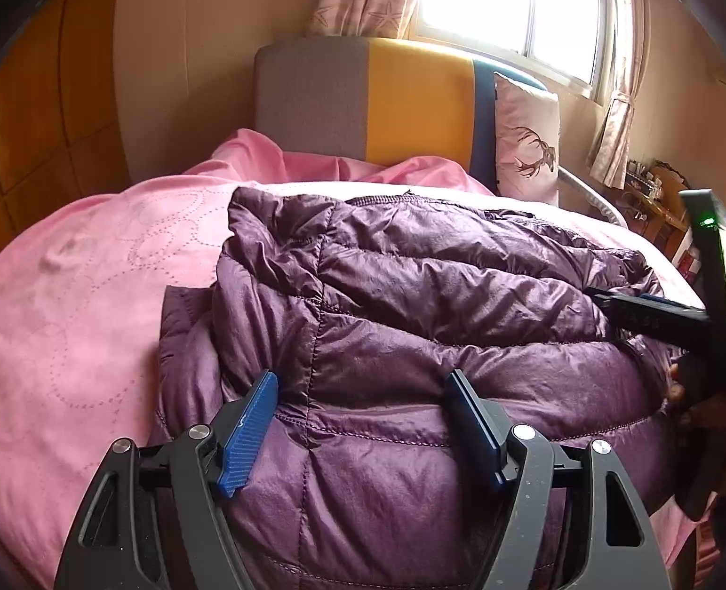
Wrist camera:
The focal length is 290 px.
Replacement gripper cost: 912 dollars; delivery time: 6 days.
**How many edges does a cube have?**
A cube has 12 edges.

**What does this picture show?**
A gripper's open jaws are in front of a folded purple quilted garment on a pink bed, with a striped headboard and a bright window behind it.

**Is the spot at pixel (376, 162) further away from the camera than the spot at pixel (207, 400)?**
yes

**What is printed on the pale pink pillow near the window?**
It has a dark picture of an antlered deer's head.

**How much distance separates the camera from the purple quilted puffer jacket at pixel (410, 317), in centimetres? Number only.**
13.5

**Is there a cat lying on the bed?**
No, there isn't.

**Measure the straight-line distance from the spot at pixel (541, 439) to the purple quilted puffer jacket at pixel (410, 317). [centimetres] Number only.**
8.3

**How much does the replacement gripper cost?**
The replacement gripper costs 912 dollars.

